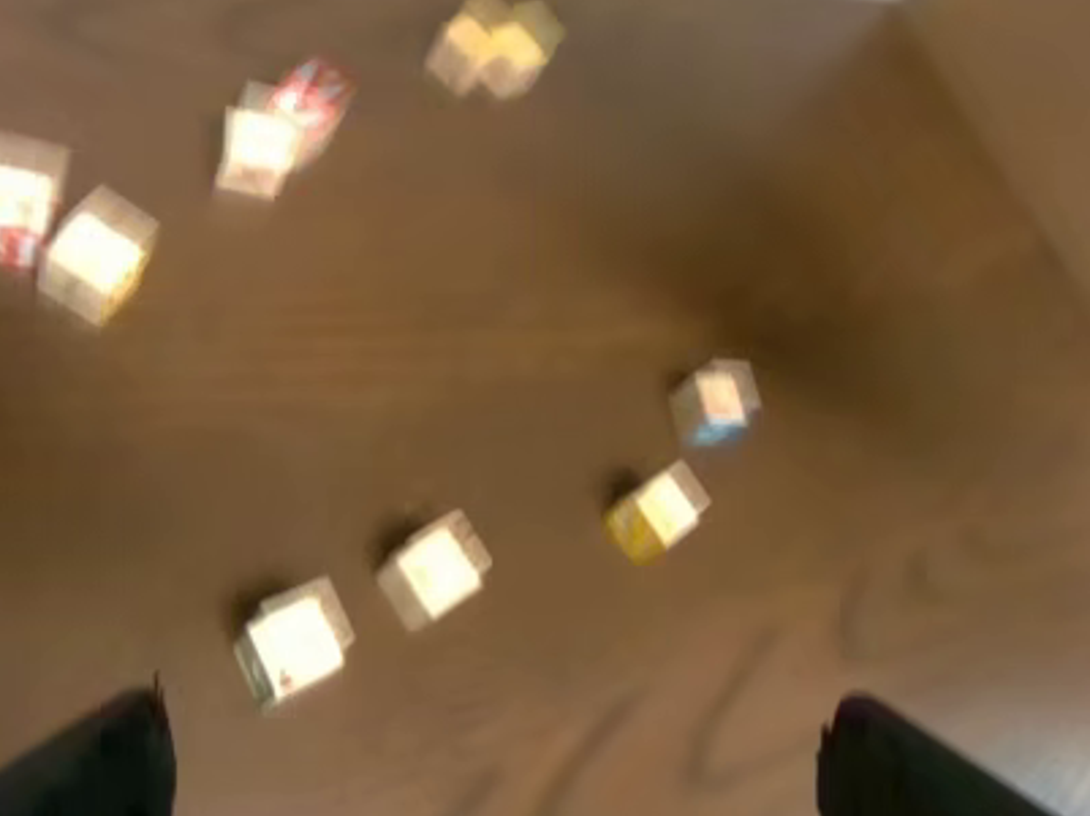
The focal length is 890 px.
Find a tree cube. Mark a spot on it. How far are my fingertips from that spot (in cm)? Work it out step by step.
Where the fingertips would meet: at (488, 739), depth ~ 9.5 cm
Tree cube: at (96, 259), depth ~ 37.8 cm
Ahead = object depth - fingertip depth = 37.8 - 9.5 = 28.3 cm
Right of the fingertips ~ -17.1 cm
Down from the fingertips ~ -10.6 cm
Distance = sqrt(ahead**2 + right**2 + down**2) = sqrt(28.3**2 + (-17.1)**2 + (-10.6)**2) = 34.7 cm
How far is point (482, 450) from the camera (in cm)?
46.5
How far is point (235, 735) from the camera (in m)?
0.35
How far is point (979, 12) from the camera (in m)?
0.92
